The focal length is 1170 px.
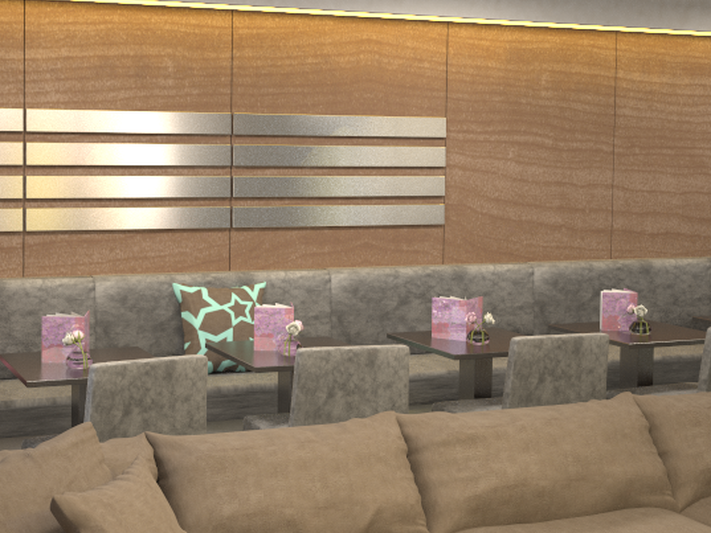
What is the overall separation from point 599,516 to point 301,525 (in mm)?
893

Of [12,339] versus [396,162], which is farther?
[396,162]

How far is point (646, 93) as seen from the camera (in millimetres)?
6027

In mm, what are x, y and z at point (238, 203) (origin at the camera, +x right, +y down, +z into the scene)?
(-509, -278, 5092)

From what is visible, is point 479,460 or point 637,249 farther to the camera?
point 637,249

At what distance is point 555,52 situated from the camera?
18.9 ft

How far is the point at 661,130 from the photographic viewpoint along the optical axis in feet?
20.0

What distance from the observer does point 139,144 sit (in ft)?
15.9

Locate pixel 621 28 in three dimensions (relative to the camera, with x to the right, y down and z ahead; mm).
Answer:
(1305, -1178, 5871)

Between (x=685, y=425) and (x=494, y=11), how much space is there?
2.47 meters

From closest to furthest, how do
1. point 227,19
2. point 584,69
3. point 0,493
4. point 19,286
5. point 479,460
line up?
point 0,493, point 479,460, point 19,286, point 227,19, point 584,69

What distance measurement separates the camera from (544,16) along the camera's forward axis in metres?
5.48

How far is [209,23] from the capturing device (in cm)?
495

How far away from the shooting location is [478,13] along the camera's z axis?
210 inches

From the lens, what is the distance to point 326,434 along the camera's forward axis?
10.1 feet

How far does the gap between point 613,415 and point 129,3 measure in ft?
8.51

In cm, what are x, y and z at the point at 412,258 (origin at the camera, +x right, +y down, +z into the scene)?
(26, -4, 551)

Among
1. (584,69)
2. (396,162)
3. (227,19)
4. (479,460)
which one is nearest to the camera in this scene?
(479,460)

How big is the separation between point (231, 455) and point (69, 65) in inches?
93.8

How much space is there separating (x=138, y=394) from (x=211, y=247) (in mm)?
1702

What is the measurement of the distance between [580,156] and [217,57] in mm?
1951

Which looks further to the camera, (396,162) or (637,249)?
(637,249)

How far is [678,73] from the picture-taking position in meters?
6.10
